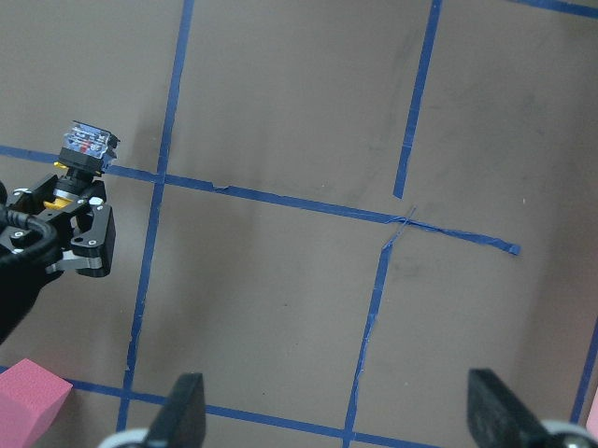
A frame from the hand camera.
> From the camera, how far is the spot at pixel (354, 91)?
The depth is 43.7 centimetres.
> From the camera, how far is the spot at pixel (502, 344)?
The depth is 45.2 centimetres.
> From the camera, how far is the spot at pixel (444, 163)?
The depth is 44.0 centimetres.
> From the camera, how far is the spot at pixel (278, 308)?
The depth is 45.2 centimetres.
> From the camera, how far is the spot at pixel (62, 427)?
The depth is 46.2 centimetres.
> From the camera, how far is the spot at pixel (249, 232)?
The depth is 44.8 centimetres.
